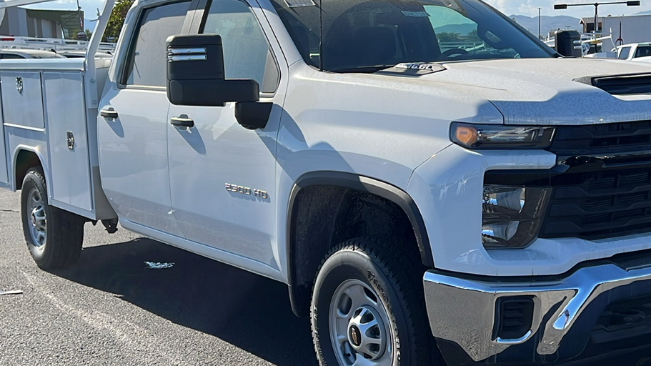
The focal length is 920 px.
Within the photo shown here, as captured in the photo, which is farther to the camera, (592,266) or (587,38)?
(587,38)

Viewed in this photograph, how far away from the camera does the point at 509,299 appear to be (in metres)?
3.37

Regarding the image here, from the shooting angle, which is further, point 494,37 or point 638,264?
point 494,37

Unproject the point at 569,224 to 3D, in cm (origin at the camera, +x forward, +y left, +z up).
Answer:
(342, -92, -16)

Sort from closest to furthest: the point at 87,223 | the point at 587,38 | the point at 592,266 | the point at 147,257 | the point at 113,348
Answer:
the point at 592,266 < the point at 113,348 < the point at 147,257 < the point at 87,223 < the point at 587,38

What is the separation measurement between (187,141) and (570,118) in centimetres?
238

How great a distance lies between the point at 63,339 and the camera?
216 inches

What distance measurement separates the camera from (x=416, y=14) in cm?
513

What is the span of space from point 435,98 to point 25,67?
4248 mm

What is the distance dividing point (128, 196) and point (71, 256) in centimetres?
156

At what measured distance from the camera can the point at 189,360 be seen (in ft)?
16.4

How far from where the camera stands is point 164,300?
6272 mm

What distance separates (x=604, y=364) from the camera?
463 centimetres

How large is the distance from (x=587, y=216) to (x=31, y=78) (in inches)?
185

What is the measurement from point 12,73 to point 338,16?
11.0ft

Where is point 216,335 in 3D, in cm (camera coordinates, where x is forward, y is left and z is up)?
(544, 64, -90)

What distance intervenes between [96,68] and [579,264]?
384cm

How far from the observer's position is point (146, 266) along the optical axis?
286 inches

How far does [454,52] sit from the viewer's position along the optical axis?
195 inches

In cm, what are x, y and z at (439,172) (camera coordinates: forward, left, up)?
(348, -43, 4)

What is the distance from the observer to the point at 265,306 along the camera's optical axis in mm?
6012

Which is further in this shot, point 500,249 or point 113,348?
point 113,348

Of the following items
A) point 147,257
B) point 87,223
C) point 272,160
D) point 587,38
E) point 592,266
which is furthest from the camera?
point 587,38
